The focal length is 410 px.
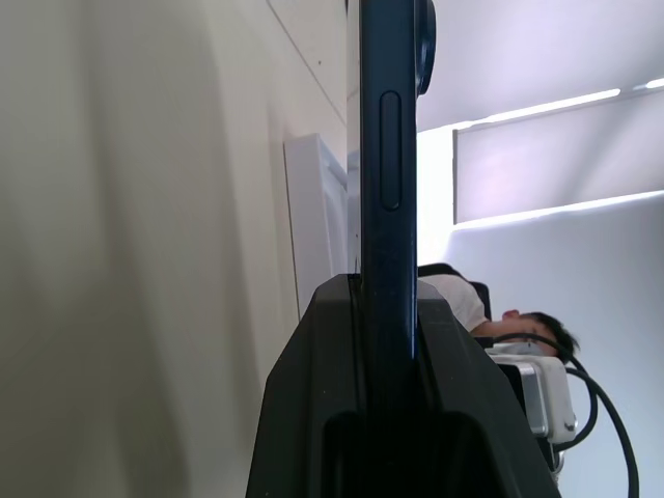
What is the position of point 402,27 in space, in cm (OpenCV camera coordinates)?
(1.1, -3.7, 6.8)

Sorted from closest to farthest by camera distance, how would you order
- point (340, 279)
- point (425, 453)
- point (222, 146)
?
point (425, 453) < point (340, 279) < point (222, 146)

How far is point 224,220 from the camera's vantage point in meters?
0.17

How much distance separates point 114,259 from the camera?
113 millimetres

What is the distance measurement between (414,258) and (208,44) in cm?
17.1

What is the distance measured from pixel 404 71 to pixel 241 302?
0.13m

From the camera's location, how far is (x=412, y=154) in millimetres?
67

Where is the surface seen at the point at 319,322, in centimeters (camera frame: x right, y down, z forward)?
(-0.3, 1.3, 7.4)

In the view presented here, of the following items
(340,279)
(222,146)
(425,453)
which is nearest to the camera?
(425,453)

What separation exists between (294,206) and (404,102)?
0.623 ft

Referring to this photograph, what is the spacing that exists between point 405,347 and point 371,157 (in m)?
0.03

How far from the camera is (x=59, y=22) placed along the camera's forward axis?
0.11m

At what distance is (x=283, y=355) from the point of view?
71mm

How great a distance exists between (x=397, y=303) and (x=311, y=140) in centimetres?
21.5

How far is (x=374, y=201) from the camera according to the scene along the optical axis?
0.07 m

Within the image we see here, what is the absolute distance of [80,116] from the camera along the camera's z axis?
0.363 feet

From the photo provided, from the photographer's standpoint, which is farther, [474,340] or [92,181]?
[92,181]

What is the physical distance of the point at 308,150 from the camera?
0.857ft

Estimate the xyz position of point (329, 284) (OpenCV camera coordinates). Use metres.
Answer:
(-0.001, 0.007, 0.089)

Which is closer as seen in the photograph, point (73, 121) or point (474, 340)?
point (474, 340)

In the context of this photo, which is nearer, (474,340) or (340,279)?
(474,340)

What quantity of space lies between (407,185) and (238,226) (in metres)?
0.13

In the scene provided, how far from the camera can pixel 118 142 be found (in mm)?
122
